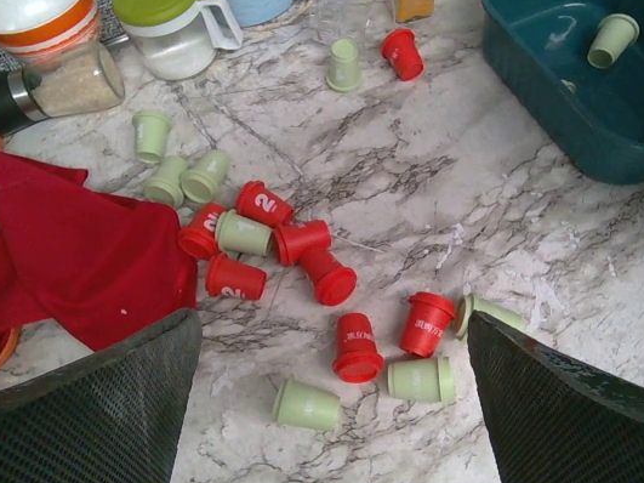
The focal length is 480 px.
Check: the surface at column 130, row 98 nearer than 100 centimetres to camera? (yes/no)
yes
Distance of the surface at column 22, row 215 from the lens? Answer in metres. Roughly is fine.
0.41
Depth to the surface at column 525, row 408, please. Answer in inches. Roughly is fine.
4
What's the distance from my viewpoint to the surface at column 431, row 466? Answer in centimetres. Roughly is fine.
31
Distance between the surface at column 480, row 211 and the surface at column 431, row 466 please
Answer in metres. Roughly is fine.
0.21
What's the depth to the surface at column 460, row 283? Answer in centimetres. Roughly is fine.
37
